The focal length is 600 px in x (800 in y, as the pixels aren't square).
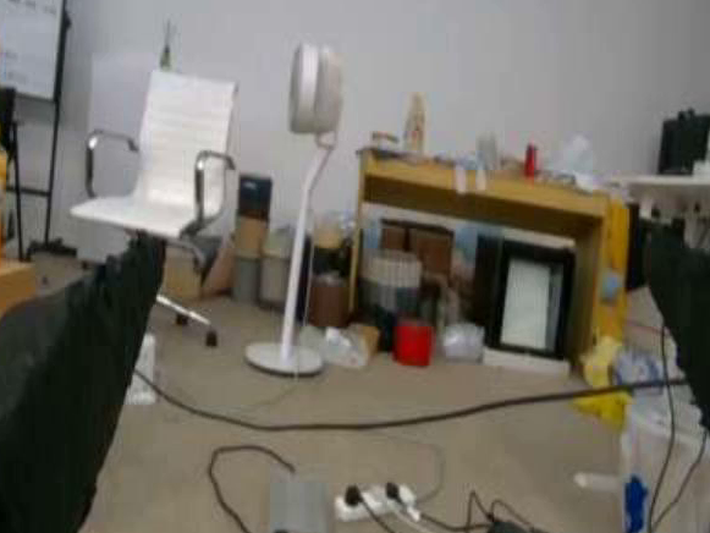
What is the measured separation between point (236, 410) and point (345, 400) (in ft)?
1.46

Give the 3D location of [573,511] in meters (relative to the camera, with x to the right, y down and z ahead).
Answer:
(0.613, 0.513, 1.653)

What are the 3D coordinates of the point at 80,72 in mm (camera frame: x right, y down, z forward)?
(-1793, -952, 3882)

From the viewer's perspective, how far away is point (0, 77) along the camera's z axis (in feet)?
12.24

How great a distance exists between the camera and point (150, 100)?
9.208ft

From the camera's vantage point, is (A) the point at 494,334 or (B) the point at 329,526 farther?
(A) the point at 494,334

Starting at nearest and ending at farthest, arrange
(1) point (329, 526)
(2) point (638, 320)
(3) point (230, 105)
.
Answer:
(1) point (329, 526), (3) point (230, 105), (2) point (638, 320)

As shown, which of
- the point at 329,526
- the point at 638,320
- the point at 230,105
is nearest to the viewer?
the point at 329,526

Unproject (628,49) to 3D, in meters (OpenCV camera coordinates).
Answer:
(1.973, -1.171, 4.223)

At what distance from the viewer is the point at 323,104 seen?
234.9cm

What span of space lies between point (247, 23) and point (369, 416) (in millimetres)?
2585

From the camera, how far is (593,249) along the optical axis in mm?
3322

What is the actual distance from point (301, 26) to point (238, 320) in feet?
5.65

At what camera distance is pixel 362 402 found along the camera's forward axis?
2.22m

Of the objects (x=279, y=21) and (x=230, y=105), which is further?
(x=279, y=21)

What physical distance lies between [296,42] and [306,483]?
2989 mm

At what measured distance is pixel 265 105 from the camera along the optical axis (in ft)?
13.15

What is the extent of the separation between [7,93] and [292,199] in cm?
172.3

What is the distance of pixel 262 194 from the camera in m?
3.49

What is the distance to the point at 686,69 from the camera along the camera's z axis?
4.27 metres

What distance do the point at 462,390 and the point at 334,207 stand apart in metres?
1.78

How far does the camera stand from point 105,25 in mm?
3885

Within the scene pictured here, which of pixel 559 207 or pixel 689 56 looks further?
pixel 689 56
